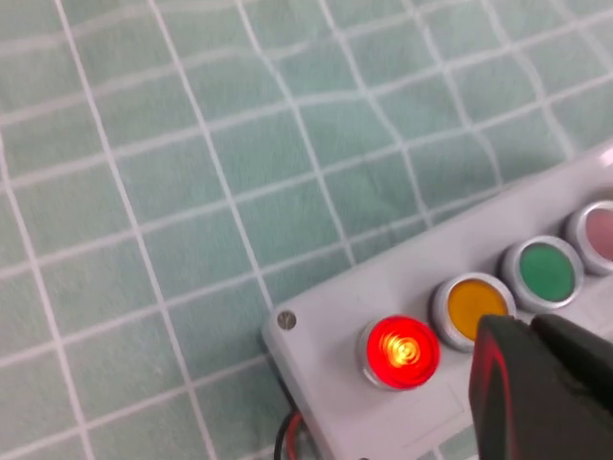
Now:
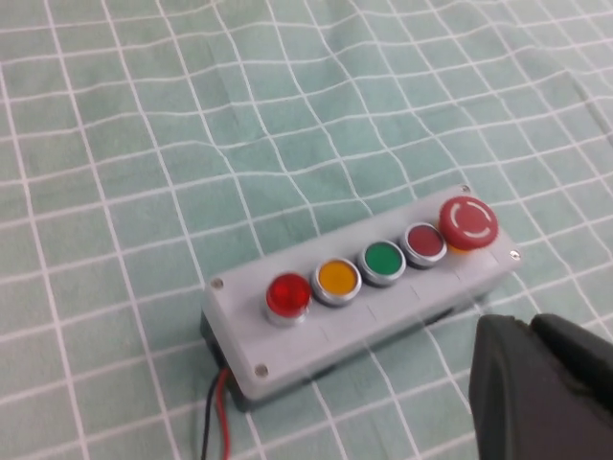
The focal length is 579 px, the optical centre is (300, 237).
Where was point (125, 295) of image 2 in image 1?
[150, 295]
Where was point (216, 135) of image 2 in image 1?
[262, 35]
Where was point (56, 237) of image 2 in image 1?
[46, 210]
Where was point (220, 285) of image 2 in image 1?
[292, 323]
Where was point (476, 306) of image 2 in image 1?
out of view
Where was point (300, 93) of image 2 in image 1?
out of view
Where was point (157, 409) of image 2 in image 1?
out of view
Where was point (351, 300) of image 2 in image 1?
hidden
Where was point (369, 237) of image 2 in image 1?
[515, 225]
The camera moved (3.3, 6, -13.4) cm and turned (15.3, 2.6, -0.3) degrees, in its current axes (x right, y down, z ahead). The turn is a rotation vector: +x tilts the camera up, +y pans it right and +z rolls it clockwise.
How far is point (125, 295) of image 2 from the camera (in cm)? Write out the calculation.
In image 1: (150, 295)
Lens distortion: small
Without the rotation = (150, 295) rotated by (-15.3, -2.6, 0.3) degrees = (110, 461)
Disparity in y = 461 - 295 = 166 px
Pixels from centre = 461 - 237 = 224 px
Depth = (focal length · move down - pixels from centre · move ahead) / disparity = (579 · 6 - 224 · (-13.4)) / 166 = (3474 - (-3001.6)) / 166 = 6475.6 / 166 = 39.0 cm
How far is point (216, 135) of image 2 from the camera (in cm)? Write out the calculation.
In image 1: (262, 35)
Lens distortion: small
Without the rotation = (262, 35) rotated by (-15.3, -2.6, 0.3) degrees = (239, 197)
Disparity in y = 197 - 135 = 62 px
Pixels from centre = 197 - 237 = -40 px
Depth = (focal length · move down - pixels from centre · move ahead) / disparity = (579 · 6 - (-40) · (-13.4)) / 62 = (3474 - 536) / 62 = 2938 / 62 = 47.4 cm
